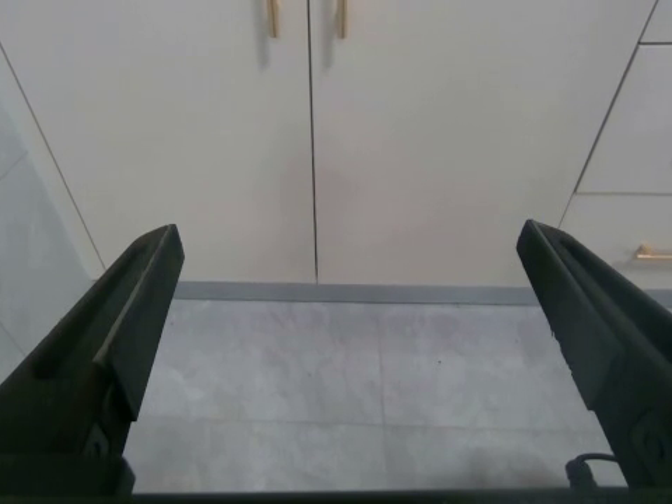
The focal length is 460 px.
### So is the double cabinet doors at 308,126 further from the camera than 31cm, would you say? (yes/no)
yes

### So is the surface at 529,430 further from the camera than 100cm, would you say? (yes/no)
no

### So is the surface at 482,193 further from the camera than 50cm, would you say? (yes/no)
yes

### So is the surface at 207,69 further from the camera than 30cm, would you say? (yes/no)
yes

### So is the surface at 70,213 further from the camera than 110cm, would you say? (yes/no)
no

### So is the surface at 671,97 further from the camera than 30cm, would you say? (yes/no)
yes

